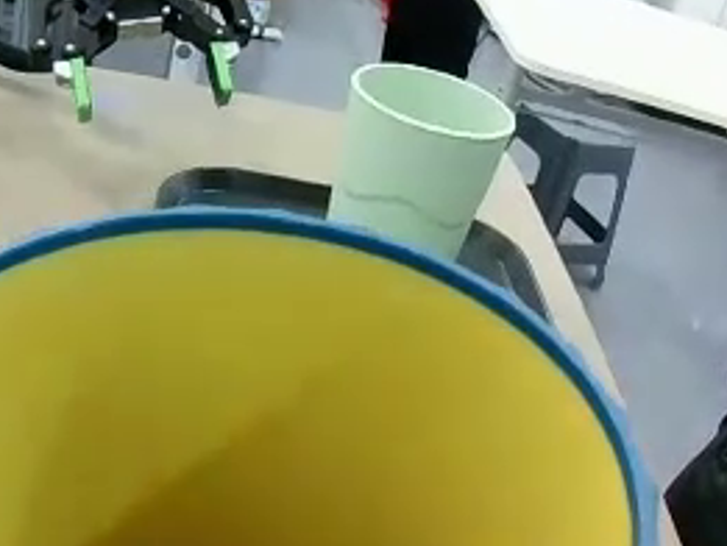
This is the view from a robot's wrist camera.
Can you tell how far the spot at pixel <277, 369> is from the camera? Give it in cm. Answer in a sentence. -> The camera sees the spot at pixel <277, 369> at a depth of 13.3 cm.
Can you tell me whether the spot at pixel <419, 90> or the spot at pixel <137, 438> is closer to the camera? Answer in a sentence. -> Looking at the spot at pixel <419, 90> and the spot at pixel <137, 438>, the camera sits closer to the spot at pixel <137, 438>.
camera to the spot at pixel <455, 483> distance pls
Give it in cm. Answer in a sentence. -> The estimated depth of the spot at pixel <455, 483> from the camera is 12.8 cm.
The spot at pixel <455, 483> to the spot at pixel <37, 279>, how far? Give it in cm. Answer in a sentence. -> The spot at pixel <37, 279> lies at a distance from the spot at pixel <455, 483> of about 5.9 cm.
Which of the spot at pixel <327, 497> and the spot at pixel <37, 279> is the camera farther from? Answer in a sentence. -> Between the spot at pixel <327, 497> and the spot at pixel <37, 279>, the object deeper in the scene is the spot at pixel <327, 497>.
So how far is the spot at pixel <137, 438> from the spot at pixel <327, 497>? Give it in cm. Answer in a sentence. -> The distance from the spot at pixel <137, 438> to the spot at pixel <327, 497> is 2.8 cm.
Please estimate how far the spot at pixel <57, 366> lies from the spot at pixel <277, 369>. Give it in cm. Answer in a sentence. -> distance from the spot at pixel <57, 366> to the spot at pixel <277, 369> is roughly 2.9 cm
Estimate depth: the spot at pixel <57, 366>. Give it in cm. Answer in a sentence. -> The camera is separated from the spot at pixel <57, 366> by 12.2 cm.
